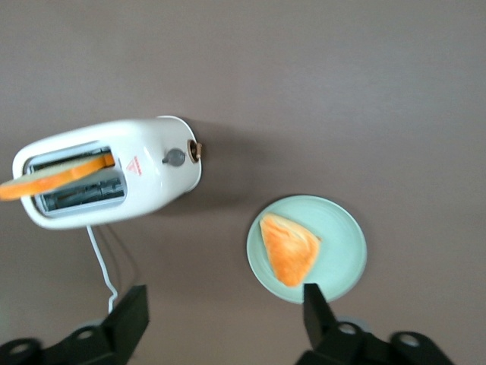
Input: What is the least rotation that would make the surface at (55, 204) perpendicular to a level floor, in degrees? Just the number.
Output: 78
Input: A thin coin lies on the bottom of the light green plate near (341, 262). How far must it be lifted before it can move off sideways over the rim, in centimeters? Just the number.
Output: 1.1
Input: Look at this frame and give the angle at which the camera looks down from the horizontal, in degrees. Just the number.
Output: 74
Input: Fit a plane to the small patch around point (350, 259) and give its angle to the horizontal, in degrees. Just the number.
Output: 12
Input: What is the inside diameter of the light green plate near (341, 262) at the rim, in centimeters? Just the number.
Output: 18.3
